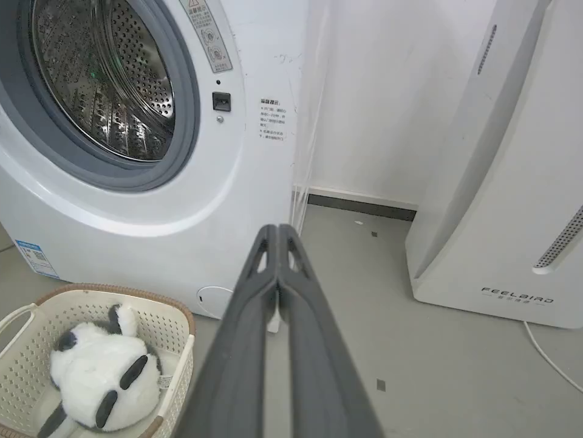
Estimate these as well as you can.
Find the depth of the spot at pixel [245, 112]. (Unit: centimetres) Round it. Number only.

35

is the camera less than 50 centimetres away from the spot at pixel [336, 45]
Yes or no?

no

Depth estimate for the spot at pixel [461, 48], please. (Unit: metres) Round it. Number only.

0.71

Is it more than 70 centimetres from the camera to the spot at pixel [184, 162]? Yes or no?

no

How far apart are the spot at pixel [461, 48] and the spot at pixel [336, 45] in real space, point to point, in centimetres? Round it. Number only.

29

